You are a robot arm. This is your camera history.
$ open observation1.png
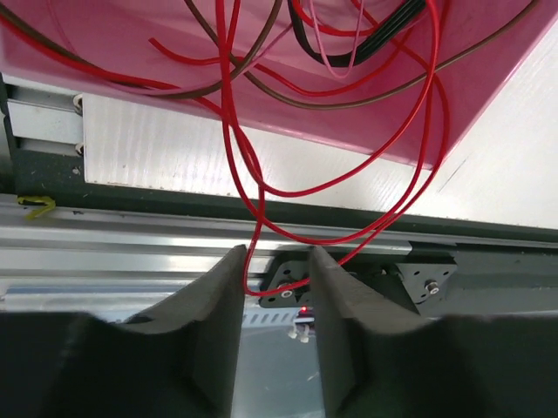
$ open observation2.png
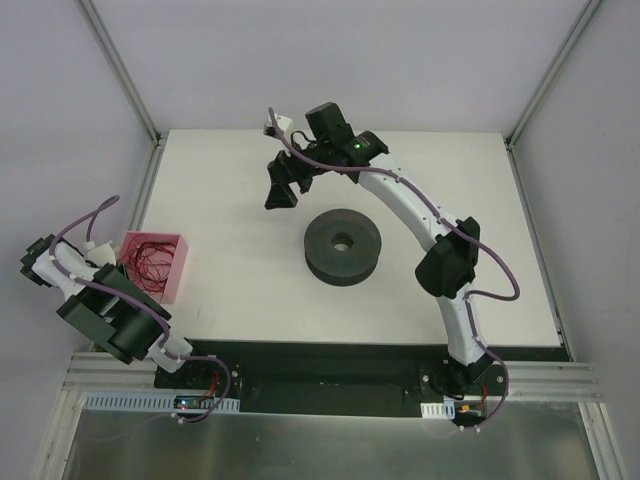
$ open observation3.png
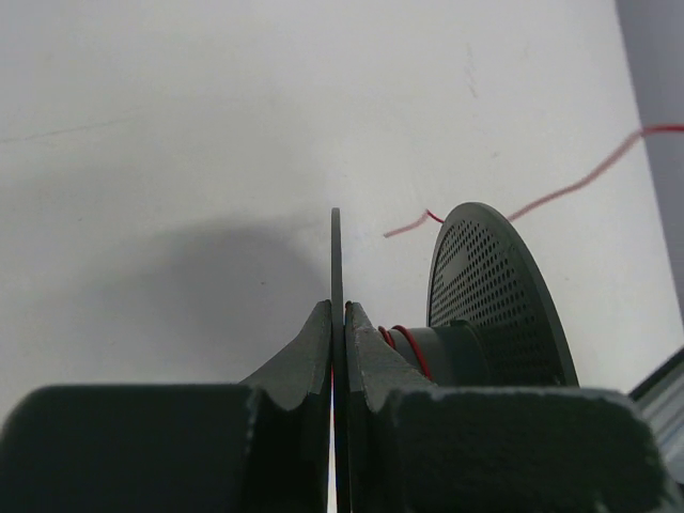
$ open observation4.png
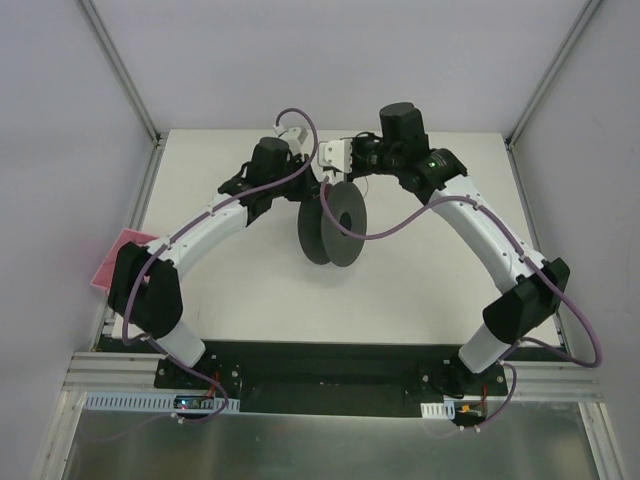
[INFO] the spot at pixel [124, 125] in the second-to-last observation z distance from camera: 28.3 cm
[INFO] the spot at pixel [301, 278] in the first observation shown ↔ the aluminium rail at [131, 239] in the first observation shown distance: 14.1 cm
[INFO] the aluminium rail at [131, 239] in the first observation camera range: 23.0 cm
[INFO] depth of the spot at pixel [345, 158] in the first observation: 22.5 cm
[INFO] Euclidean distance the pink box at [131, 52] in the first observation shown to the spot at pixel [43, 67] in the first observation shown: 2.9 cm
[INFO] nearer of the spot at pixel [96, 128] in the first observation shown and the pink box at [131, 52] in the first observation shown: the pink box at [131, 52] in the first observation shown
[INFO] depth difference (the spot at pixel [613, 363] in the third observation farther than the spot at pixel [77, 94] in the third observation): 25.6 cm
